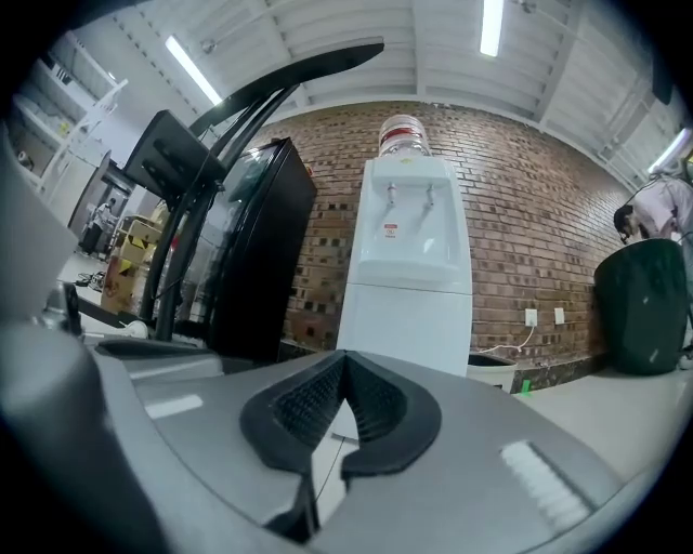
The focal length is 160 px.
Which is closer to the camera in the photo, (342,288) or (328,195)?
(342,288)

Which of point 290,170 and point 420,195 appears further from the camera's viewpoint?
point 290,170

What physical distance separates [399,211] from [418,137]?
1.458 ft

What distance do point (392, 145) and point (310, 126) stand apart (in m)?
1.344

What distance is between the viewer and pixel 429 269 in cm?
33.1

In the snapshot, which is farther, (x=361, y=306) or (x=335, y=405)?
(x=361, y=306)

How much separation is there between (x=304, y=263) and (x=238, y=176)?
0.526 m

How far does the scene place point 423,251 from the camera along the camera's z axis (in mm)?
395

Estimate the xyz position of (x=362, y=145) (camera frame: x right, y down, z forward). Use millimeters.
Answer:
(114, -977, 1054)

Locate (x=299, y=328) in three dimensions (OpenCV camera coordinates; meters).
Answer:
(-0.241, 0.276, 0.785)

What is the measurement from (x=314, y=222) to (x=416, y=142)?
26.20 inches

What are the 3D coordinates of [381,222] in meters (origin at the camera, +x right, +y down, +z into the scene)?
(0.098, -0.147, 0.447)

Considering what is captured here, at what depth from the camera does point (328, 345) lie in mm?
734

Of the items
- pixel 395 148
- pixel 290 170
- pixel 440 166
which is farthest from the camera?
pixel 290 170

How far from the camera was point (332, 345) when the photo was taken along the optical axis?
729 mm

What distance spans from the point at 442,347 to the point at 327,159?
1326mm

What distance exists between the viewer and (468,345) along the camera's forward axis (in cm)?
28.9

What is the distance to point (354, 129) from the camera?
1138 millimetres

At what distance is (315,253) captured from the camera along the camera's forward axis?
2.880 ft

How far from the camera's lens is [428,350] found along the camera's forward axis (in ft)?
1.012

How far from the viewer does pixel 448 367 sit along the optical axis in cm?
28.8

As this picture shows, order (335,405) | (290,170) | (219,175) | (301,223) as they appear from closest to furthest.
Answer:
1. (335,405)
2. (219,175)
3. (290,170)
4. (301,223)

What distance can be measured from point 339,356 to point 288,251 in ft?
2.443
